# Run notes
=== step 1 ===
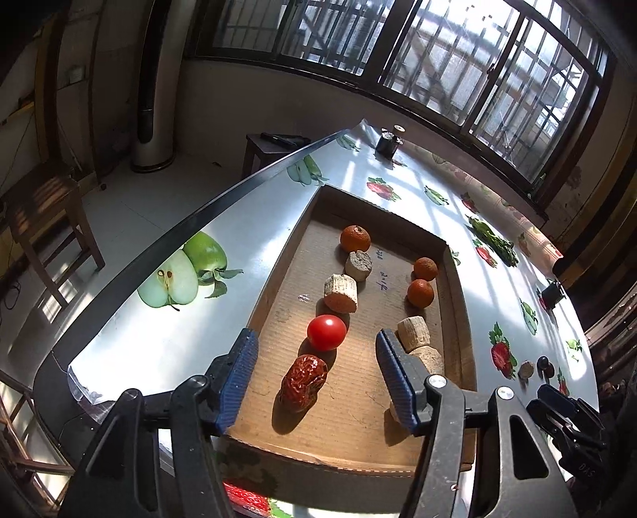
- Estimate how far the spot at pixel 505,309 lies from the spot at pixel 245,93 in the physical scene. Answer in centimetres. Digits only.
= 164
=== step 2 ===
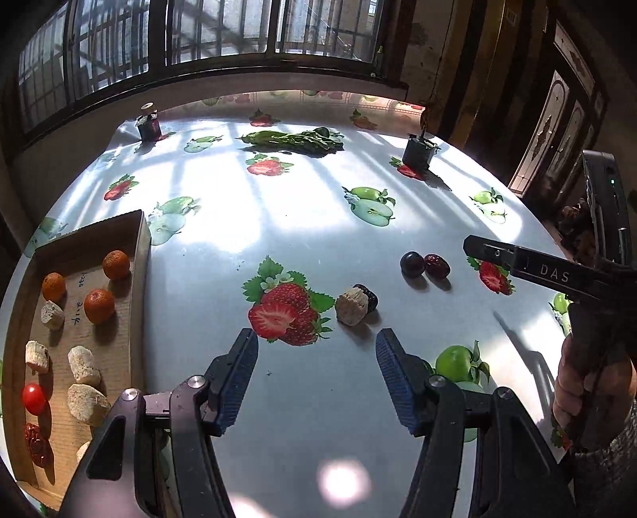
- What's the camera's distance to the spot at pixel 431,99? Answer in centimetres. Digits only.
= 110
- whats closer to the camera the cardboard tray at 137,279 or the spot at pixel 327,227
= cardboard tray at 137,279
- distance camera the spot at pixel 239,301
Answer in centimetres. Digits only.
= 20
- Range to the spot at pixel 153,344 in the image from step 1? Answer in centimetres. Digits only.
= 15
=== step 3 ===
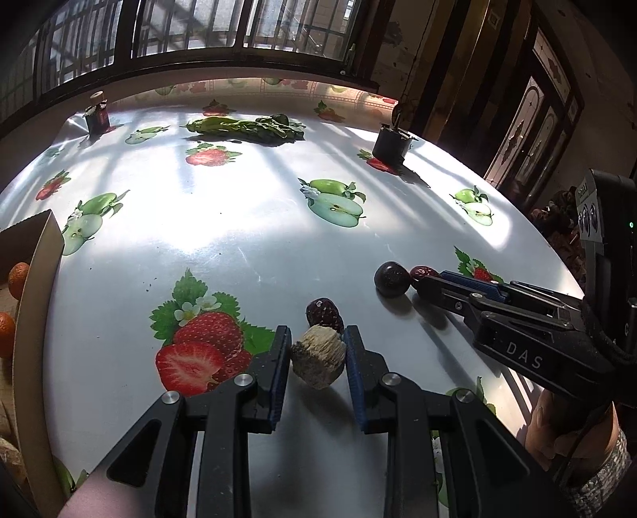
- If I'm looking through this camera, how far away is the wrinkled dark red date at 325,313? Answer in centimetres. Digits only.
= 14
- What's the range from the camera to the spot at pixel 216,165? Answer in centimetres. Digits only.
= 25
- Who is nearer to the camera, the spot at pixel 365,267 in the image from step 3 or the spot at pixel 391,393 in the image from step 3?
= spot at pixel 391,393 in the image from step 3
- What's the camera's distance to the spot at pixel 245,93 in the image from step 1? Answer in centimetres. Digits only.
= 120
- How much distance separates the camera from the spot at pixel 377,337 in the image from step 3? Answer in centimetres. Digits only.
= 15
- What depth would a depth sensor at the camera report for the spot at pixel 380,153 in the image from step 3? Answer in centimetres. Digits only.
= 37
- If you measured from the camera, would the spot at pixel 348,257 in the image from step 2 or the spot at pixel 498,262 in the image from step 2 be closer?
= spot at pixel 498,262 in the image from step 2
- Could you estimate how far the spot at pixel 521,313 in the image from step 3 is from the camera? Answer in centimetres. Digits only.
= 9
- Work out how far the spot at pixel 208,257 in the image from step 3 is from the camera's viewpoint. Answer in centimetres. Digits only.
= 16
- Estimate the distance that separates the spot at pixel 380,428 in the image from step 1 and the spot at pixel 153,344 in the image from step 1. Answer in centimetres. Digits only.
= 19
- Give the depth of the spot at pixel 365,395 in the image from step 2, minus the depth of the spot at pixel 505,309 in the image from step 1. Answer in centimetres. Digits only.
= -17
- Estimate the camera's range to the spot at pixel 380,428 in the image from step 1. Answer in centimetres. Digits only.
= 16
